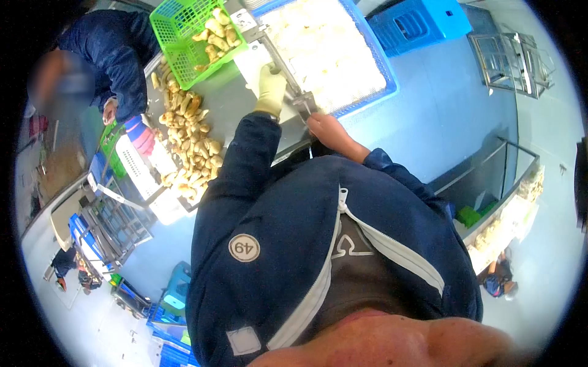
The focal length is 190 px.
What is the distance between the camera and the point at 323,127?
0.401 m

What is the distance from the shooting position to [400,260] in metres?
0.128

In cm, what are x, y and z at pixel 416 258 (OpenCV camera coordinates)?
(9.1, 6.1, 12.6)

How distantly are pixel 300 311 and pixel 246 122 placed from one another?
34.6 centimetres

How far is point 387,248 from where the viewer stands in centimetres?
13.9

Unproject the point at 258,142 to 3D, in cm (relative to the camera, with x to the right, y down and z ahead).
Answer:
(-8.7, -7.8, 34.0)

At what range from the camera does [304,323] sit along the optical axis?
0.381ft

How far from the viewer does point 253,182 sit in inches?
12.81

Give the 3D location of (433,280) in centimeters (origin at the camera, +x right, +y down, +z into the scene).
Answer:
(11.0, 8.2, 11.8)

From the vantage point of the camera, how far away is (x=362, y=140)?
1.361 meters

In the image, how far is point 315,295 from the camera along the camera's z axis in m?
0.127

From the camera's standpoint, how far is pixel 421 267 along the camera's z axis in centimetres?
12.2

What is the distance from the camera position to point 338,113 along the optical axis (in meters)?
0.737
